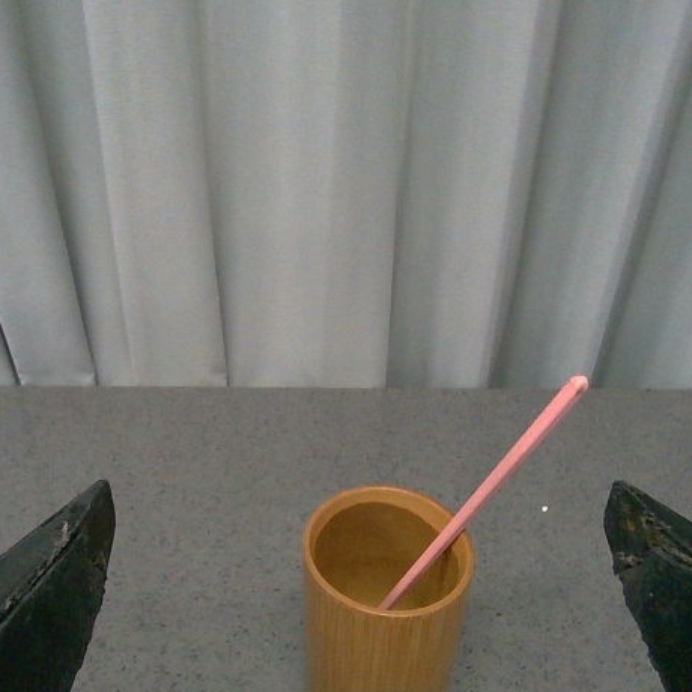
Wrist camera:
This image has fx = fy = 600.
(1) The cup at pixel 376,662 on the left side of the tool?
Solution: No
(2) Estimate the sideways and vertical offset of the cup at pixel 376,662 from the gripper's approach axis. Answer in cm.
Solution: Right: 2.7 cm, down: 17.9 cm
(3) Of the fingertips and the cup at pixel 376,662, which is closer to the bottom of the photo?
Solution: The cup at pixel 376,662
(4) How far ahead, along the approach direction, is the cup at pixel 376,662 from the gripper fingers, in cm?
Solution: 8.7 cm
